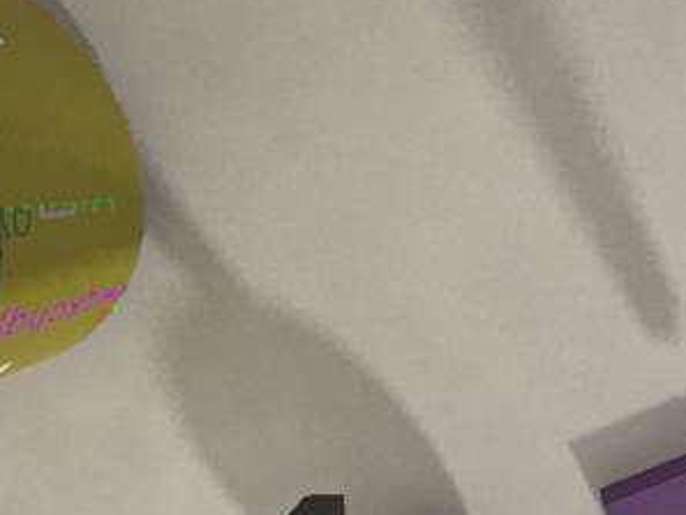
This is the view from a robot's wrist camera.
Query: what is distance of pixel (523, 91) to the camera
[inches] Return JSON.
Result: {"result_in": 4.6}
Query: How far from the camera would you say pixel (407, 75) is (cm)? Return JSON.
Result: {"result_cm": 12.1}
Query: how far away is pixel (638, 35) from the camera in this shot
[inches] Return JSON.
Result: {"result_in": 4.3}
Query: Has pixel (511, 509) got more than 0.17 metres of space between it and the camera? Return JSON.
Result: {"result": false}
